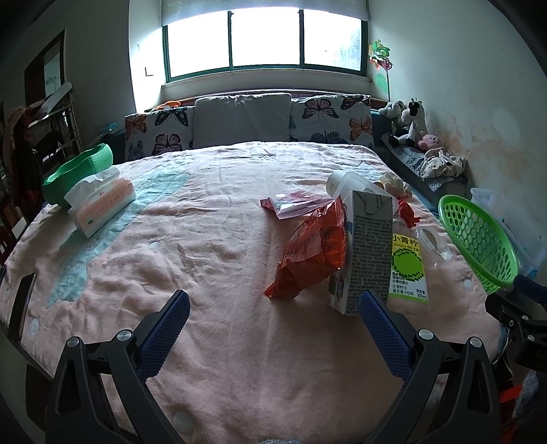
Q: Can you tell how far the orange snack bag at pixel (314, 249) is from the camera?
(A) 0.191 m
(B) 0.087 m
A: (A) 0.191 m
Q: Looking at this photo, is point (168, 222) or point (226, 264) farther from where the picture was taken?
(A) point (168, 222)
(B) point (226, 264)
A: (A) point (168, 222)
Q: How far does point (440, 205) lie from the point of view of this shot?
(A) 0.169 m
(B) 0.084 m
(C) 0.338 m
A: (C) 0.338 m
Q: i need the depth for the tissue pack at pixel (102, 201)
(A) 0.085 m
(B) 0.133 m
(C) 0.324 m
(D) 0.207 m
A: (C) 0.324 m
